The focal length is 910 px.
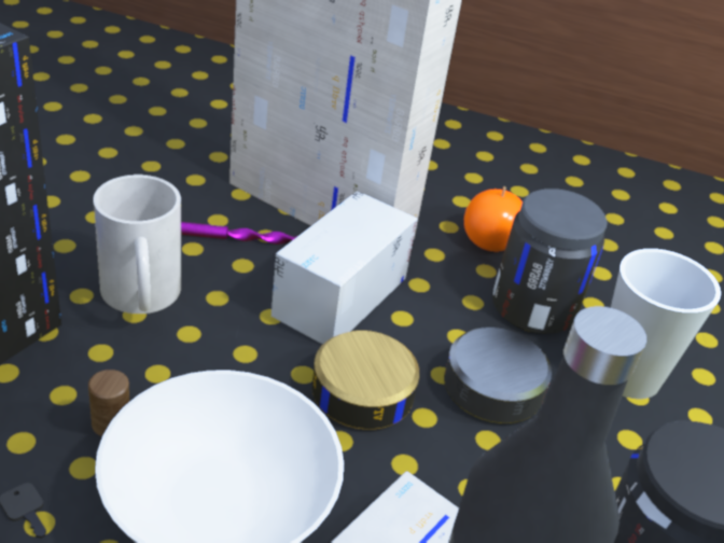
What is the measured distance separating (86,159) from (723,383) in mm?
673

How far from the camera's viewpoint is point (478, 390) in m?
0.726

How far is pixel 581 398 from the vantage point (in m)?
0.389

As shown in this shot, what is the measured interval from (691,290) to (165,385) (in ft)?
1.438

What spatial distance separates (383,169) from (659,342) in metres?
0.284

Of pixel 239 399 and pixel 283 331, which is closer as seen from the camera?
pixel 239 399

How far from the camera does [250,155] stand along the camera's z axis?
92.7 cm

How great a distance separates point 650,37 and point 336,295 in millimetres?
531

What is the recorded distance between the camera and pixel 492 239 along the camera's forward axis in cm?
89.8

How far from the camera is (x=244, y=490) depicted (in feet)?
2.151

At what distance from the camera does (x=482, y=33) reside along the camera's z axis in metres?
1.099

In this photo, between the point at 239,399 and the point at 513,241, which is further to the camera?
the point at 513,241

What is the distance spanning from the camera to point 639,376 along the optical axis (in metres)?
0.767

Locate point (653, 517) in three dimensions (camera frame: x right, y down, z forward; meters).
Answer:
(0.168, 0.142, 0.529)

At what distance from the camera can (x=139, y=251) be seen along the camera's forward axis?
0.726m

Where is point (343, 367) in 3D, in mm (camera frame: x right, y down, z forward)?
(-15, 77, 722)

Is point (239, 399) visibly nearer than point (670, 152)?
Yes
